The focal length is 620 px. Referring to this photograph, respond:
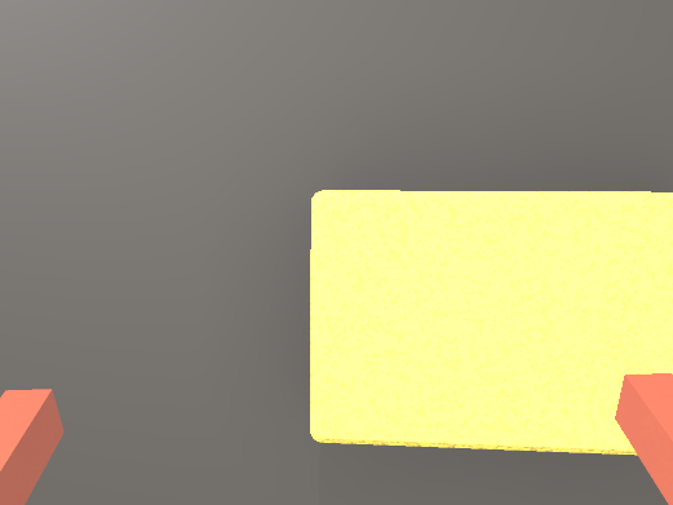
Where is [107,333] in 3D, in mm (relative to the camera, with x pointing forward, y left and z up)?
(196, 73, -26)

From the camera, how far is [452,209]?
15.6 cm

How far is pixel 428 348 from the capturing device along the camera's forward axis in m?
0.16

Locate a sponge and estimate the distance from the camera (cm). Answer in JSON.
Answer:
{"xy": [509, 313], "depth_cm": 15.7}

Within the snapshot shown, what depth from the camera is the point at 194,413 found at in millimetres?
197

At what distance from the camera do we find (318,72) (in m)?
0.18

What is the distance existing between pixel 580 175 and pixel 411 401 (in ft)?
0.27

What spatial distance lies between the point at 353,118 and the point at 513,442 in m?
0.10

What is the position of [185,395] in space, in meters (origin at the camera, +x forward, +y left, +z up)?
(0.196, 0.048, -0.046)

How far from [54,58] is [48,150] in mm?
28

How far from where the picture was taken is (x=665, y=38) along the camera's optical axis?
0.584ft

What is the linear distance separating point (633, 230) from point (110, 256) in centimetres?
15.0

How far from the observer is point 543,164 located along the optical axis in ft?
0.60

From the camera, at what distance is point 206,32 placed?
0.611 feet

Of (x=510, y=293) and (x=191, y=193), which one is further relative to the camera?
(x=191, y=193)

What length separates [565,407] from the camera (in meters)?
0.16
